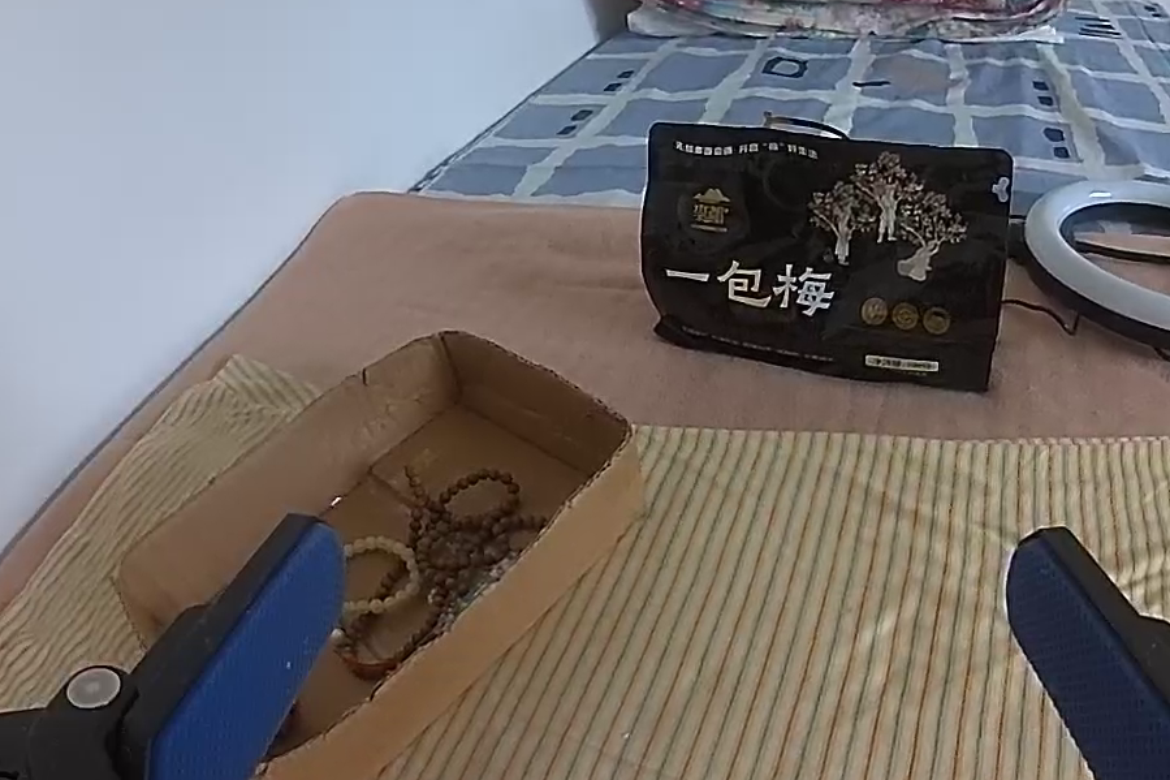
Determine if the black snack bag near (840, 257) sits right or left of the cardboard box near (456, 404) in the picture. Answer in JSON. -> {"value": "right"}
Is the black snack bag near (840, 257) wider than 34 cm across? Answer in JSON. -> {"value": false}
If the robot picked up the black snack bag near (840, 257) and carried it over to the cardboard box near (456, 404), would it move up or down in the image? Answer in JSON. -> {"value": "down"}
